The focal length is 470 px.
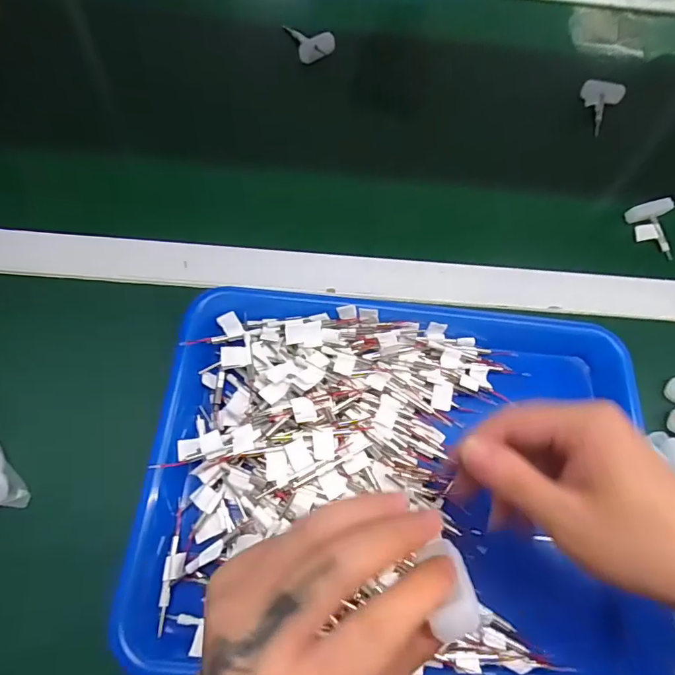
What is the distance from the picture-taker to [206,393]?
0.348 metres

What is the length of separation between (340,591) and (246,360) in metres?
0.203

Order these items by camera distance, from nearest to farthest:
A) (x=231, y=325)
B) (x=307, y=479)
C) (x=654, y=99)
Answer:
(x=307, y=479) < (x=231, y=325) < (x=654, y=99)

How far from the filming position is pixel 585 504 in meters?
0.212

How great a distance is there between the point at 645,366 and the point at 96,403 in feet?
1.650

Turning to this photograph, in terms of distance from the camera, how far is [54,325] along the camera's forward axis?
44.2 cm

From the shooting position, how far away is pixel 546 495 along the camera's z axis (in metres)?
0.219

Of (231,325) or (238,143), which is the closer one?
(231,325)

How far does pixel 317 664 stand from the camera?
0.509 ft

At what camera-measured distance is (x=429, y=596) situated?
0.173m

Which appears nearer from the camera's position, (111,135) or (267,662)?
(267,662)

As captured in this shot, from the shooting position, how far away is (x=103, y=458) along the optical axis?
1.552ft

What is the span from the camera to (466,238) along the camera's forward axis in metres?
0.624

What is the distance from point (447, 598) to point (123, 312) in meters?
0.447

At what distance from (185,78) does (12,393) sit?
1.332 ft

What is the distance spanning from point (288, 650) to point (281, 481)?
0.492ft

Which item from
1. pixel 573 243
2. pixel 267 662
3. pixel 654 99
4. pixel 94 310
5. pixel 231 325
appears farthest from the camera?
pixel 654 99

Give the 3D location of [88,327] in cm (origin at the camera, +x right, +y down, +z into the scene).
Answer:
(-25.0, -1.0, 47.6)

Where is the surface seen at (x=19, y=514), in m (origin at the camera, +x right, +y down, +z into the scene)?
(-0.257, 0.143, 0.384)

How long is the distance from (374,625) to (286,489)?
0.151 meters

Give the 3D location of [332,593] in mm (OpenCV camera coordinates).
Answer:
(-2, 88, 164)

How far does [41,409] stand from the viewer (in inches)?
16.48

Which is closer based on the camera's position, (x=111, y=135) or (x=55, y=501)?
(x=55, y=501)
